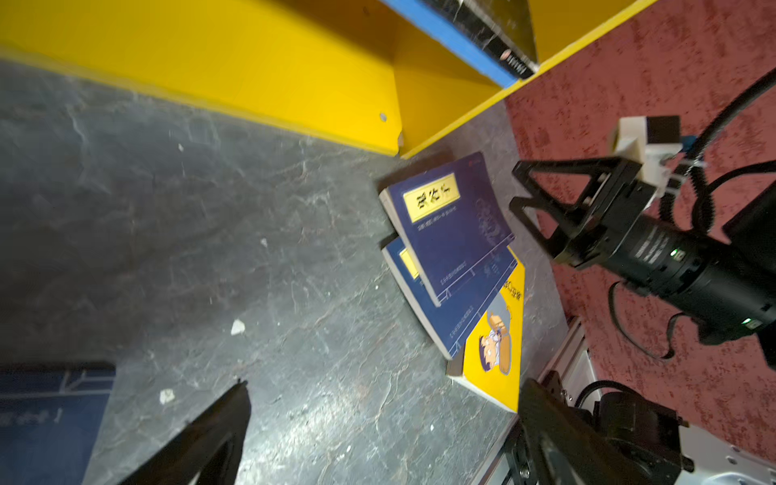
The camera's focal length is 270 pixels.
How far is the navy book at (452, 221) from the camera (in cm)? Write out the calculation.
True size: about 12.5 cm
Endpoints: (427, 170), (475, 265)
Size in pixels = sqrt((475 - 427)^2 + (265 - 170)^2) = 106 px
Distance from the camera = focal length * true size / size in pixels = 270 * 12.5 / 106 = 31.8 cm
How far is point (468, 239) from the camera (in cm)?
34.4
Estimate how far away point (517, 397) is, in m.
0.373
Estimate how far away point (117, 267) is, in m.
0.155
